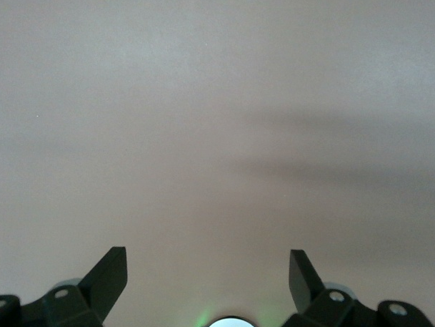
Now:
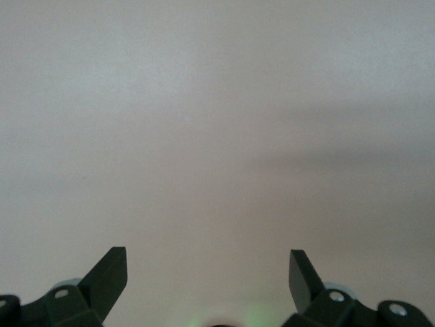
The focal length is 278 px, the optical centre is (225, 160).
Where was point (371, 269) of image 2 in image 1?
[396, 284]
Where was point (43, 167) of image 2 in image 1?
[86, 132]
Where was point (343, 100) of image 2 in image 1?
[406, 113]
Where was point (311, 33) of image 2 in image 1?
[389, 39]
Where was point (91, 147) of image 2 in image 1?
[139, 119]
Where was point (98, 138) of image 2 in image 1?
[149, 111]
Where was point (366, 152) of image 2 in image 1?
[417, 168]
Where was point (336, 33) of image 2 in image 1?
[415, 43]
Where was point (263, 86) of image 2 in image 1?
[328, 85]
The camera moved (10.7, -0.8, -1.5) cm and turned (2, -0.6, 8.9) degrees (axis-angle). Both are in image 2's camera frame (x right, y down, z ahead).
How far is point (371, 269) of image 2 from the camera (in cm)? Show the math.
Match in image 1: (396, 284)
Lens distortion: small
Without the rotation = (396, 284) rotated by (-2, 0.6, -8.9) degrees = (421, 268)
Parallax in x = 421 - 371 = 50 px
Pixels from centre = 421 - 225 = 196 px
Depth = (focal length * move right - pixels from centre * move ahead) / parallax = (278 * 10.7 - 196 * (-1.5)) / 50 = (2974.6 - (-294)) / 50 = 3268.6 / 50 = 65.4 cm
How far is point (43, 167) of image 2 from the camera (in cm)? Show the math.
Match in image 1: (86, 132)
Lens distortion: small
Without the rotation = (86, 132) rotated by (-2, 0.6, -8.9) degrees = (88, 163)
Parallax in x = 88 - 43 = 45 px
Pixels from centre = 88 - 225 = -137 px
Depth = (focal length * move right - pixels from centre * move ahead) / parallax = (278 * 10.7 - (-137) * (-1.5)) / 45 = (2974.6 - 205.5) / 45 = 2769.1 / 45 = 61.5 cm
